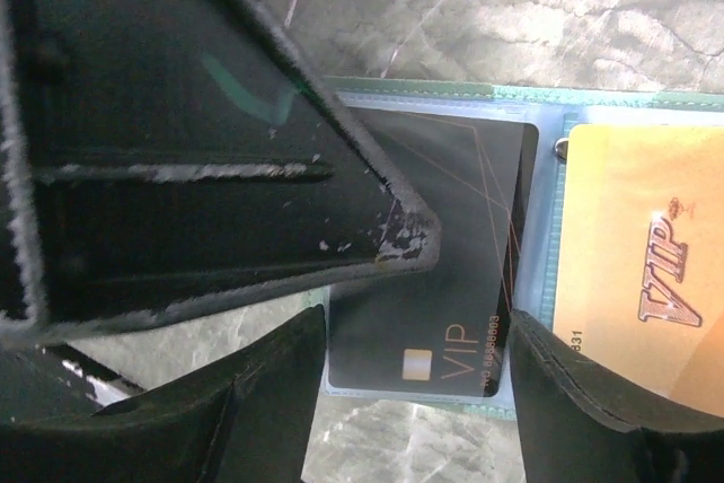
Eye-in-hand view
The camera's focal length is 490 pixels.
1. Listing them right to left as the camera sees them, which should I name first, the orange credit card seen at (x=682, y=193) or the dark card seen at (x=416, y=323)?
the orange credit card
2. After rotating the image 180 degrees, is the dark card seen at (x=416, y=323) on the left or right of the orange credit card seen at (x=682, y=193)?
right
